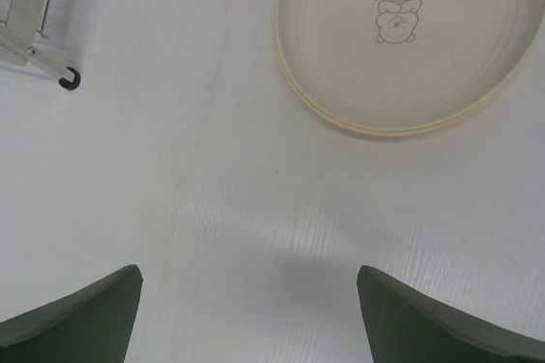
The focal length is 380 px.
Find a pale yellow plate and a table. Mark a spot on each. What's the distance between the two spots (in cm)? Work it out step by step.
Pale yellow plate: pixel (402, 57), depth ~ 31.1 cm
Table: pixel (229, 220), depth ~ 35.4 cm
Gap in the image plane ~ 20.0 cm
Depth gap = 35.4 - 31.1 = 4.3 cm
Straight-line distance = sqrt(gap in the image plane**2 + depth gap**2) = sqrt(20.0**2 + 4.3**2) = 20.5 cm
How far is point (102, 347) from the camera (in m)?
0.12
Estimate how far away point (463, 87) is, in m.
0.29
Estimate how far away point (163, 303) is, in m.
0.37
